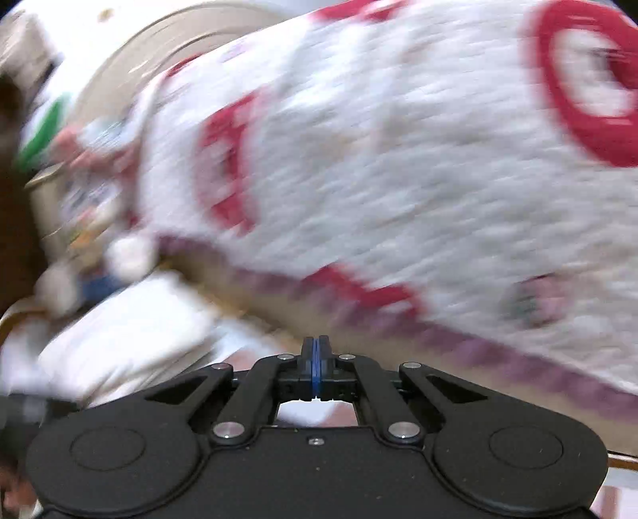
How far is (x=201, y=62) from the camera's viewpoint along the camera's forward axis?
1.638 ft

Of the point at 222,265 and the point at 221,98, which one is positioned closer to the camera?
the point at 221,98

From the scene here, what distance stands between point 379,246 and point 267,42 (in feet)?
1.299

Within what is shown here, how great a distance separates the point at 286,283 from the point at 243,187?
0.186m

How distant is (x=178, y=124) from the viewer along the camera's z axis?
1.879ft

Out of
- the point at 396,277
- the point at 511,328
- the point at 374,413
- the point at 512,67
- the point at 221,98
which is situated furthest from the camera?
the point at 221,98

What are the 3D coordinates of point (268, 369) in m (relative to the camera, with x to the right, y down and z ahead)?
(-0.015, 0.029, 0.091)

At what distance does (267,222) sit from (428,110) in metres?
0.309

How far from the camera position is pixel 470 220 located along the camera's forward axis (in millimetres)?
301

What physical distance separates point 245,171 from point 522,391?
0.562 metres

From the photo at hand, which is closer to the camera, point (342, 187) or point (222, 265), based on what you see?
point (342, 187)

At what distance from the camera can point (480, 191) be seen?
28.1cm

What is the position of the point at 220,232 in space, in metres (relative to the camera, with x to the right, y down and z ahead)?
(-0.196, -0.092, 0.581)

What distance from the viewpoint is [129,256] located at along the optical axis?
1.956 ft

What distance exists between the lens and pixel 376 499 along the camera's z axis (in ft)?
0.128

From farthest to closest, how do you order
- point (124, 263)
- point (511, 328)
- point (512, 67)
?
point (124, 263) > point (511, 328) > point (512, 67)

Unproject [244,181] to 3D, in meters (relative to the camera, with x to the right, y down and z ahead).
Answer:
(-0.126, -0.168, 0.492)

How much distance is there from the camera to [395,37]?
27.8cm

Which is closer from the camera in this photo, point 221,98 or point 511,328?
point 511,328

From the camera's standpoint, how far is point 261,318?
23.25 inches

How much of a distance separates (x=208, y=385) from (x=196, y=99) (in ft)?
2.133

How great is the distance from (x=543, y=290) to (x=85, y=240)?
34.30 inches

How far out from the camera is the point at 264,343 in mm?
523
